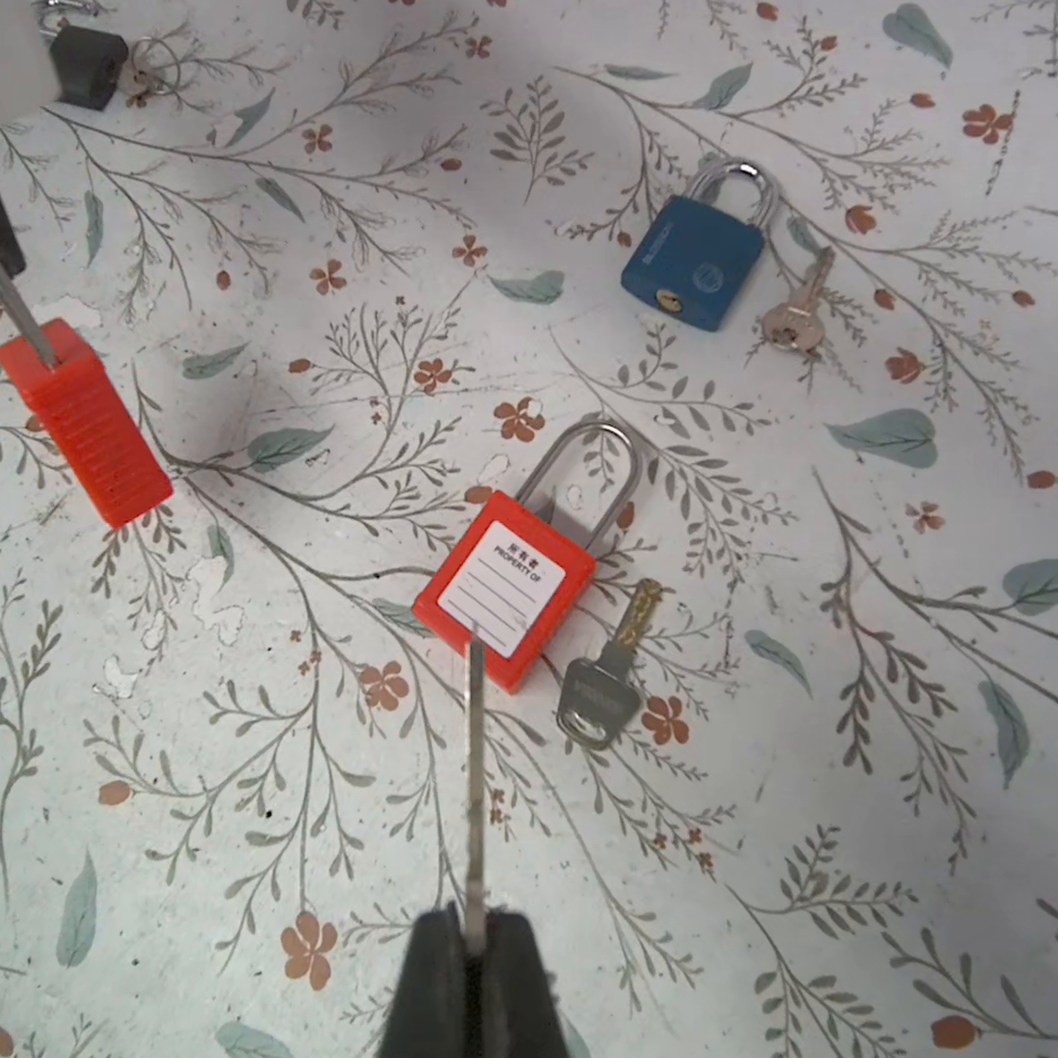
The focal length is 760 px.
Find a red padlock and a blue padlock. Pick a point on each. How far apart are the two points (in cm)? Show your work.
Red padlock: at (501, 593), depth ≈ 22.9 cm
Blue padlock: at (698, 254), depth ≈ 26.1 cm
Difference across the image ≈ 12.6 cm
Depth difference = 26.1 - 22.9 = 3.2 cm
Straight-line distance = sqrt(difference across the image^2 + depth difference^2) = sqrt(12.6^2 + 3.2^2) = 13.0 cm
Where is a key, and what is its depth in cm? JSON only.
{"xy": [600, 702], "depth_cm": 23.4}
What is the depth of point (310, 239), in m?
0.297
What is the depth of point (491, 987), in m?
0.079
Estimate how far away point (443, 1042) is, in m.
0.072
